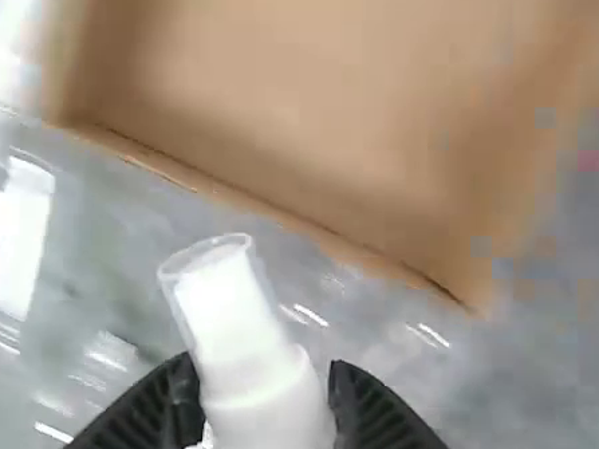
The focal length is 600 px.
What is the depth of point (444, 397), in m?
0.26
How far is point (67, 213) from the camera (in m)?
0.24
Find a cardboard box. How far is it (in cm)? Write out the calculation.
Position in the image: (385, 91)
Edge pixels: (78, 135), (574, 135)
Size in pixels = 574 - 78 = 496 px
Real size ~ 19.0 cm
Depth = focal length * real size / size in pixels = 600 * 19.0 / 496 = 23.0 cm
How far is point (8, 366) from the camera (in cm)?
25.2
